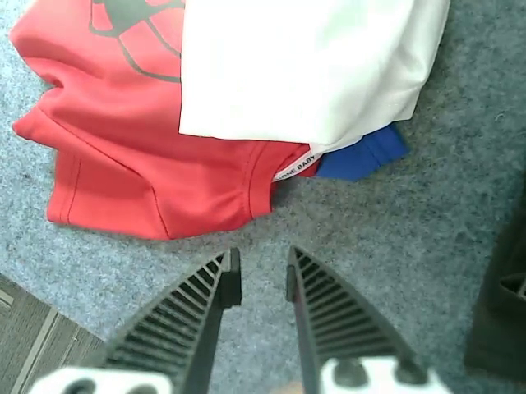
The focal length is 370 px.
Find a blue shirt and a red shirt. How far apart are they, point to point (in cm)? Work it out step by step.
Blue shirt: at (362, 155), depth ≈ 22.4 cm
Red shirt: at (124, 122), depth ≈ 20.5 cm
Difference in the image plane ≈ 13.7 cm
Depth difference = 22.4 − 20.5 = 1.9 cm
Straight-line distance = √(difference in the image plane² + depth difference²) = √(13.7² + 1.9²) = 13.8 cm
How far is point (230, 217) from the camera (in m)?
0.225
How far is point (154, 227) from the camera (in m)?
0.244
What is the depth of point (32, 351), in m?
1.081
